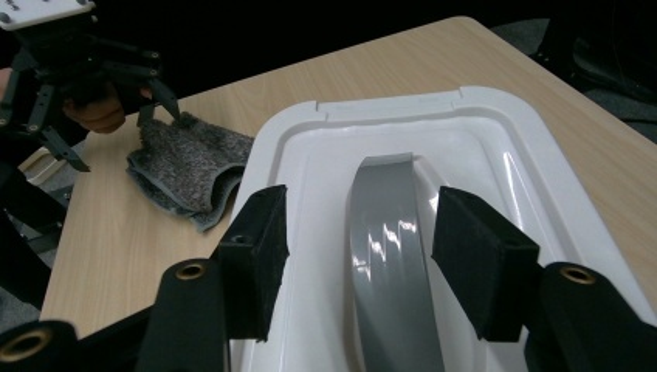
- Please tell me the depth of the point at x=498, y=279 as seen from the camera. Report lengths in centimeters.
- ~7.1 cm
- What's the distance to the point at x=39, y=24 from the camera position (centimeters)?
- ~26.5 cm
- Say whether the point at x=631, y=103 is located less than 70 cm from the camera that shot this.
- No
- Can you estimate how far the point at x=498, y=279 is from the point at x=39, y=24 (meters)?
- ~0.360 m
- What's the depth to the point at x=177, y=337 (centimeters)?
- ~4.9 cm
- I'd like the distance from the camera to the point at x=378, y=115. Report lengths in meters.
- ~0.226 m
